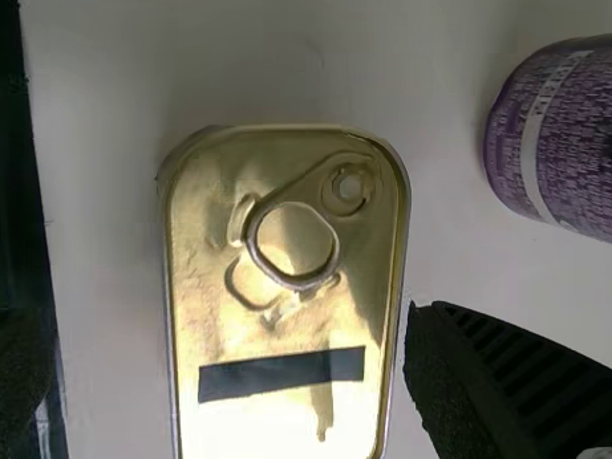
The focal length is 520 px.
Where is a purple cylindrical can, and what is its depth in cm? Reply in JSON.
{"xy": [600, 142], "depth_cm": 12.4}
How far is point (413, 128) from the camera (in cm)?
16.3
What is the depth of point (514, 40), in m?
0.160
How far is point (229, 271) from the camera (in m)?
0.116
